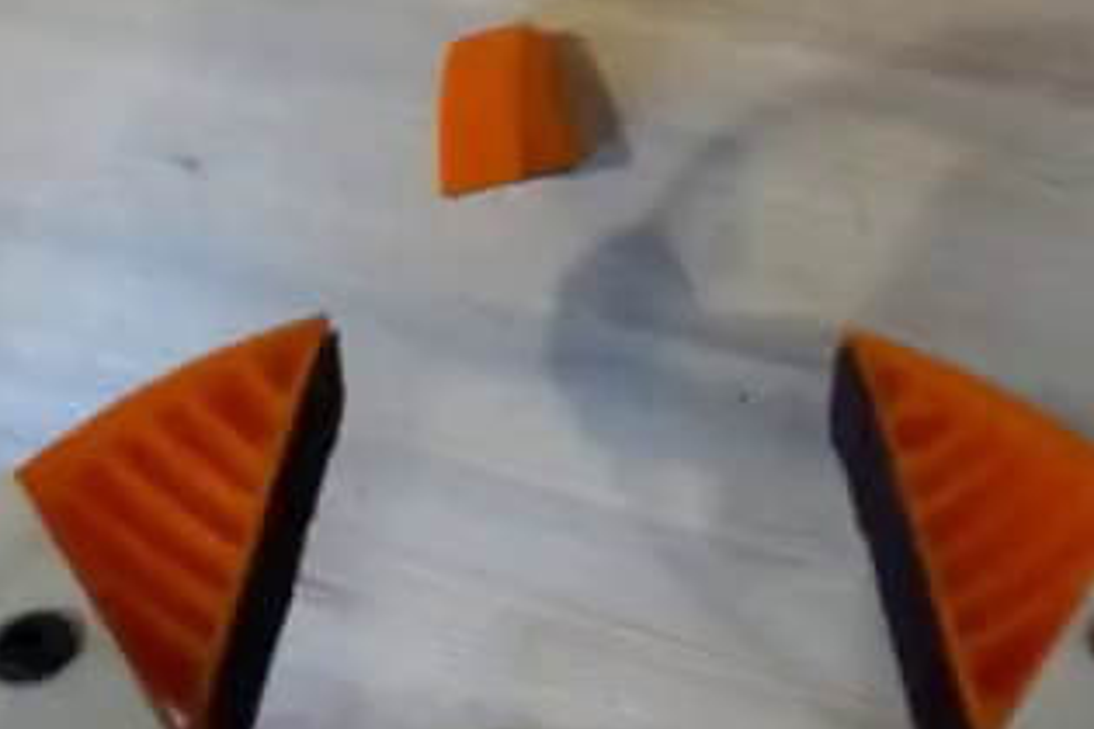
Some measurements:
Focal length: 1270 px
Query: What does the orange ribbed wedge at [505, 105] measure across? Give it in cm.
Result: Roughly 3.5 centimeters.
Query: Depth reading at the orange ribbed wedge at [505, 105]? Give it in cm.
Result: Roughly 33.4 centimeters.
